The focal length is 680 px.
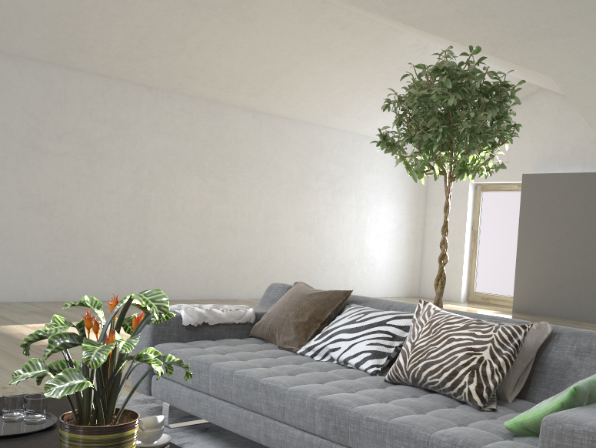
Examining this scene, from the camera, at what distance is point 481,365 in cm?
237

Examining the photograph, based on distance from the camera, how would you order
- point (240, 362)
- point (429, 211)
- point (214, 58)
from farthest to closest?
point (429, 211) > point (214, 58) > point (240, 362)

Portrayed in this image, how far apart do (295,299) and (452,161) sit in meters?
1.08

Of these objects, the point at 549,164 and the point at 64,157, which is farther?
the point at 549,164

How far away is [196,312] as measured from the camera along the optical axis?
3.50m

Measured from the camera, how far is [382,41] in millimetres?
8938

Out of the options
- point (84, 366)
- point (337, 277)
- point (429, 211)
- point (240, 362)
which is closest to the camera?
point (84, 366)

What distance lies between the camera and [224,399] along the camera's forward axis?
114 inches

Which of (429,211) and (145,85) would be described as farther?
(429,211)

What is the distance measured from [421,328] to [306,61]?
6.97m

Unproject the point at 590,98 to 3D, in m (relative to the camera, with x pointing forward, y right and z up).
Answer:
(6.86, 3.03, 1.30)

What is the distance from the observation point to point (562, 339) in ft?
8.35

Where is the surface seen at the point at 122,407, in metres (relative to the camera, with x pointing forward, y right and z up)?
(1.78, -0.44, -0.47)

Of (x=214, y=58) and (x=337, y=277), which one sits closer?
(x=214, y=58)

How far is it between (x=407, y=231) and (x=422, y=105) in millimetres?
9208

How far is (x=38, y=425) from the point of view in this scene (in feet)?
7.21

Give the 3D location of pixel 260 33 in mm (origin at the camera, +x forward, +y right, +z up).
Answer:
(8390, -436, 2272)

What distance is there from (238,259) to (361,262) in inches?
98.4

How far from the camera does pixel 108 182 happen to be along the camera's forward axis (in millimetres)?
8872

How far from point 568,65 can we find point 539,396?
4.89 metres

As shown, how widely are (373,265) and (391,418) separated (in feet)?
32.0

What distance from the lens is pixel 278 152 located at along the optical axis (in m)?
10.5

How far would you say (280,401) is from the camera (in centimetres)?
258
